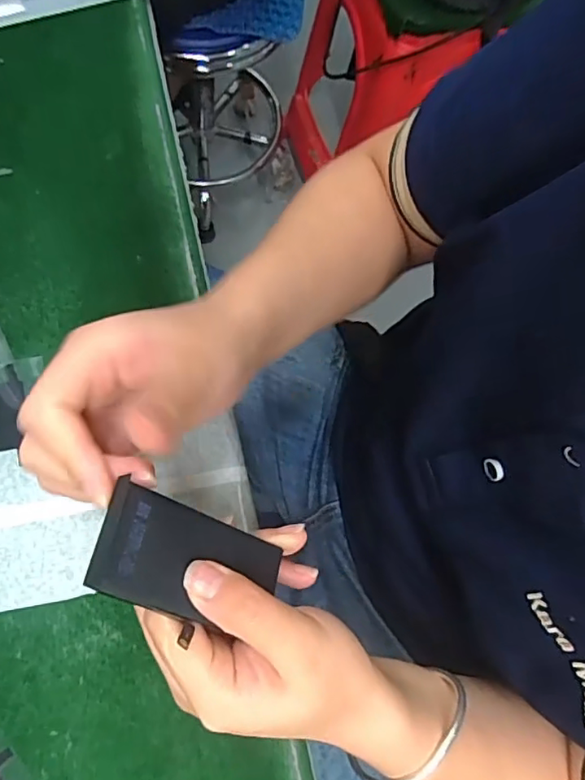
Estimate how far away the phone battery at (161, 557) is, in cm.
20.5
